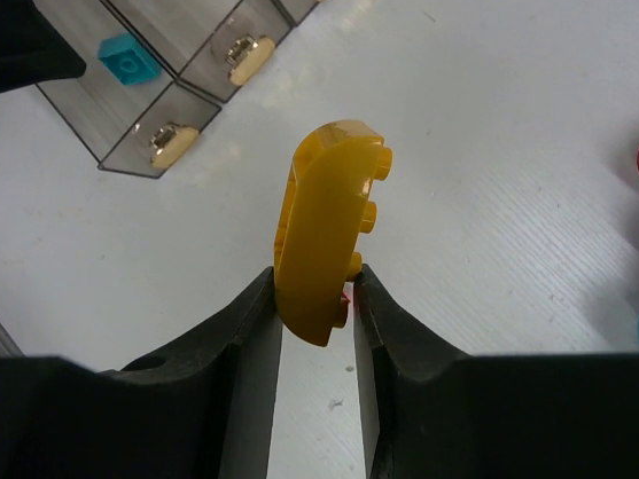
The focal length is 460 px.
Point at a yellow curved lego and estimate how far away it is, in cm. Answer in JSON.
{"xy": [341, 156], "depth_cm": 11.4}
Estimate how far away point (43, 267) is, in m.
0.381
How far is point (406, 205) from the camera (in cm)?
31.2
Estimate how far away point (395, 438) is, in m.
0.056
